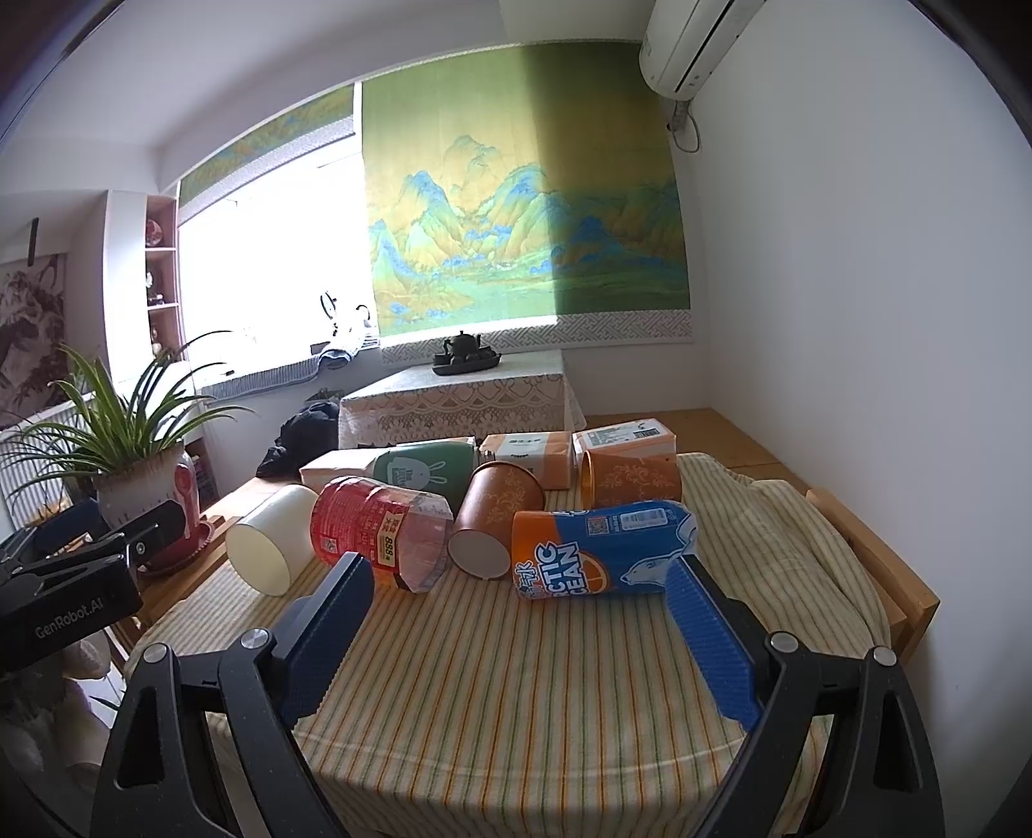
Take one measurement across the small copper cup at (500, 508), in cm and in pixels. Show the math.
Real span ≈ 10.2 cm
Opposite edges: (476, 575), (517, 465)
Span in pixels = √((517 − 476)² + (575 − 465)²) = 117 px
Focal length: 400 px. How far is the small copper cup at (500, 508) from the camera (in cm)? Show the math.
Distance from the camera = focal length × real span ÷ span in pixels = 400 × 10.2 ÷ 117 = 34.9 cm
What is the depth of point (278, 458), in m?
1.48
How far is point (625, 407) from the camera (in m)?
1.84
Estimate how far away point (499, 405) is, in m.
1.14
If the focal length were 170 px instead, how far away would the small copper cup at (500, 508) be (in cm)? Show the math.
Distance from the camera = focal length × real span ÷ span in pixels = 170 × 10.2 ÷ 117 = 14.8 cm
